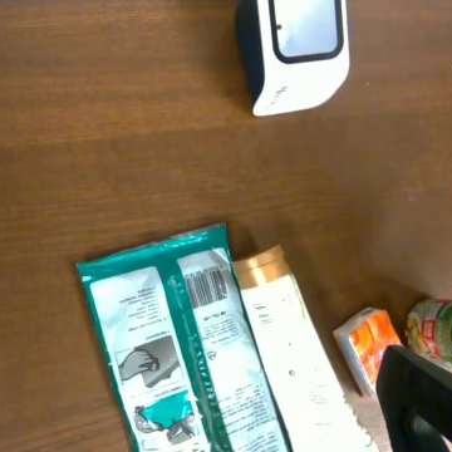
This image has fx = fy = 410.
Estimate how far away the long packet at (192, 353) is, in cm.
36.2
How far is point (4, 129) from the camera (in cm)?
37.4
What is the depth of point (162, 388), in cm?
34.9
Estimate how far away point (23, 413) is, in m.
0.339
